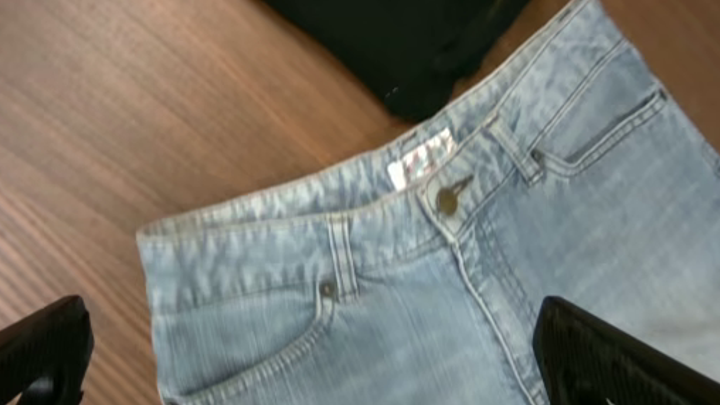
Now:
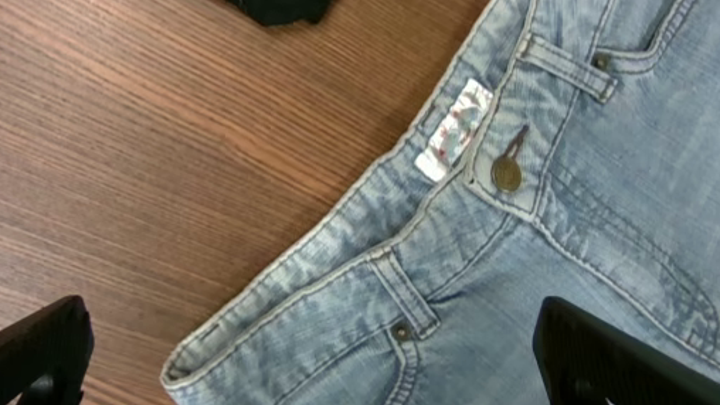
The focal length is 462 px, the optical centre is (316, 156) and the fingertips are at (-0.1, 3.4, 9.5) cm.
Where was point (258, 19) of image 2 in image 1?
[392, 109]
